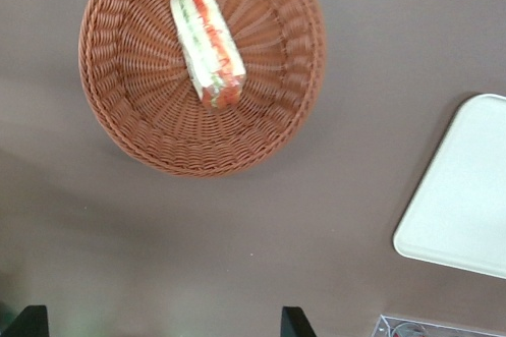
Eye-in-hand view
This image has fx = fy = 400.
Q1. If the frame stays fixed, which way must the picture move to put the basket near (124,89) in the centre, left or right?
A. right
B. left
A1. A. right

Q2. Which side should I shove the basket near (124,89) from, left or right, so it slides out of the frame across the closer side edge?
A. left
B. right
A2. B. right

